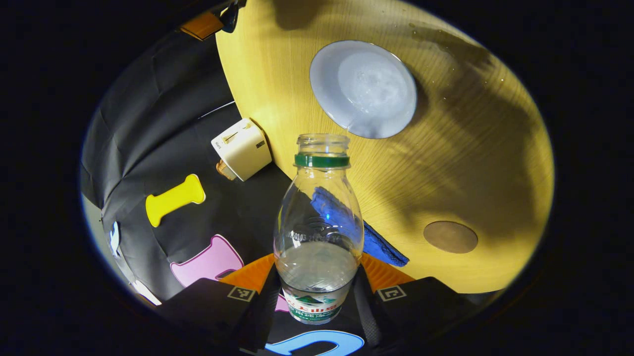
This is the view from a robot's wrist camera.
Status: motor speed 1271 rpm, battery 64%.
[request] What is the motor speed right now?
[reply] The motor speed is 1271 rpm.
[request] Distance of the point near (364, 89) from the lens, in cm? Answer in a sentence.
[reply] In this image, the depth of the point near (364, 89) is roughly 10.0 cm.
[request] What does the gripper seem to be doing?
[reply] Holding or moving a bottle
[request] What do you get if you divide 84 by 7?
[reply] 84 divided by 7 is 12.
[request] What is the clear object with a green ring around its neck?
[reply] A plastic bottle
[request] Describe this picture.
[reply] A fisheye view shows a gripper with orange fingers at a clear plastic bottle, with a light wooden table holding a pale round dish and a blue cloth-like item, and colourful flat shapes on a dark surface to the left.
